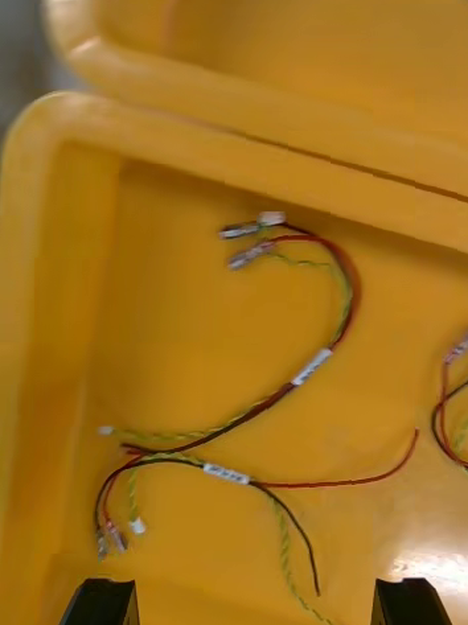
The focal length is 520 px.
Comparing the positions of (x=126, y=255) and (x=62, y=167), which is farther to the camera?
(x=126, y=255)

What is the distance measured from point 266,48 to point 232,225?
0.073 meters

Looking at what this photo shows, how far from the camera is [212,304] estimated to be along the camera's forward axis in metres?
0.248

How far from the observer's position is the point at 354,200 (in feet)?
0.550

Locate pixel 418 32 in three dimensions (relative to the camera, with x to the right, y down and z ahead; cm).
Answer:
(7.3, -11.2, 20.9)

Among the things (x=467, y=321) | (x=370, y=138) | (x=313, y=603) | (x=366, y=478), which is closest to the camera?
(x=370, y=138)

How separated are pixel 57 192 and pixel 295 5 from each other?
0.121 meters

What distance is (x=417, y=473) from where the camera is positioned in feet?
0.851

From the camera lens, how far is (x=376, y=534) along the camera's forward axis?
0.890 feet

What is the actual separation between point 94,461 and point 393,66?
23.6 centimetres

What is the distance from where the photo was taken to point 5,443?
20.6 cm

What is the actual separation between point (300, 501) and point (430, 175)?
0.181 metres

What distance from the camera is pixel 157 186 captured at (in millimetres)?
237

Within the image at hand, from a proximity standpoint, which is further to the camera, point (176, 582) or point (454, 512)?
point (176, 582)

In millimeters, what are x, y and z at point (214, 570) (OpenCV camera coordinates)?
(-11, 147, 289)

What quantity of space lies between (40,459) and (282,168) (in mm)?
172

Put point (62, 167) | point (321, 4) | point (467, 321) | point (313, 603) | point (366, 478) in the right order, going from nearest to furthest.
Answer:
point (62, 167)
point (321, 4)
point (467, 321)
point (366, 478)
point (313, 603)

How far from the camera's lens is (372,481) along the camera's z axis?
0.842ft

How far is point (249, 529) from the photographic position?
0.914ft

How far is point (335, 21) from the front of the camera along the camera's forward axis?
212 millimetres

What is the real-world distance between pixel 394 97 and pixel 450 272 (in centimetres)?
7.9

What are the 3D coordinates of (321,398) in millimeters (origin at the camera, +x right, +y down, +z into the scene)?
(43, 42, 254)
